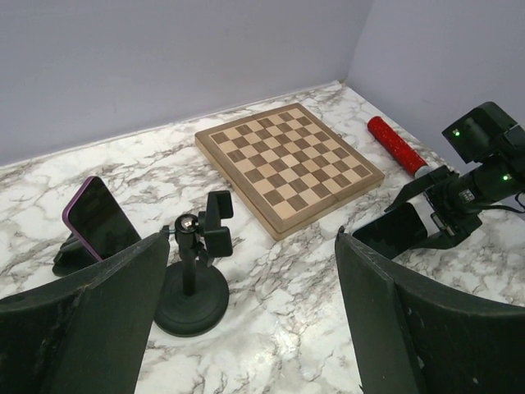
Query: If the camera pans steadily, which direction, right or left, makes the small cradle at (70, 258) drop out of view soonest?
Result: right
Query: A puck slides from the purple phone at (98, 220) horizontally toward the left border of the image. Will it go over the image's central vertical line?
Result: no
Query: To nudge the small cradle at (70, 258) with the gripper, which way should the gripper head, right or left, from the camera's view?
Result: left
